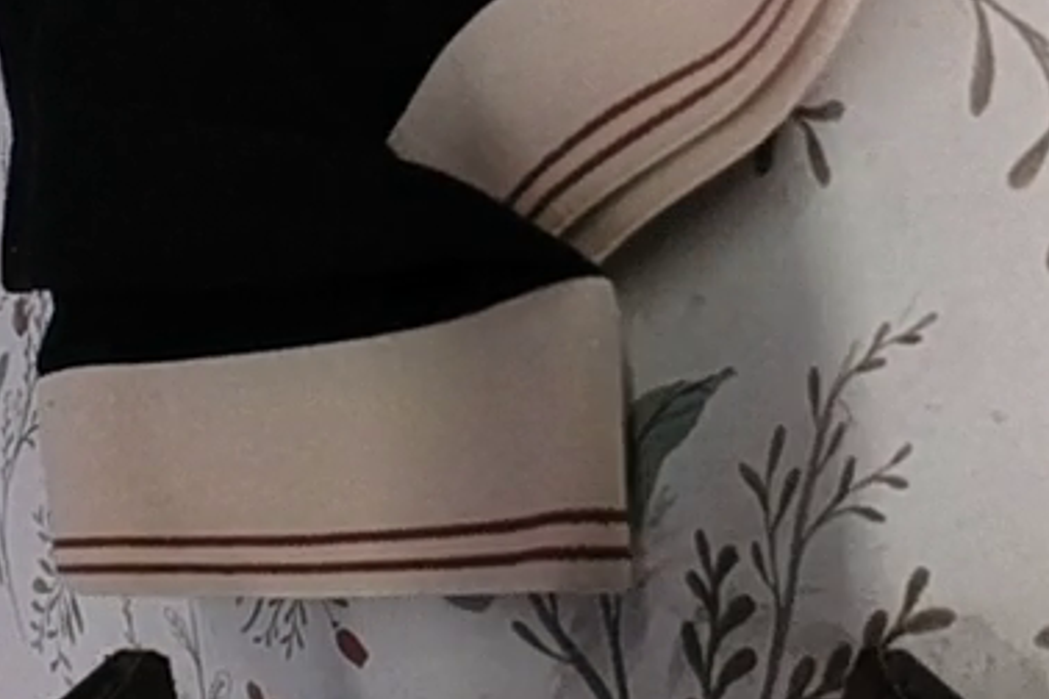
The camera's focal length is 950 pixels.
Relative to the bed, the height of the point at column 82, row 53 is 4.1 cm.
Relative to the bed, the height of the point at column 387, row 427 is 2.7 cm.
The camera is 11.2 cm above the bed.
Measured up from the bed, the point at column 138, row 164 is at 4.0 cm.
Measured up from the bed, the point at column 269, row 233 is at 3.4 cm.
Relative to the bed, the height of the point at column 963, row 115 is 0.0 cm.
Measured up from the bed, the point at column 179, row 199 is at 3.9 cm.
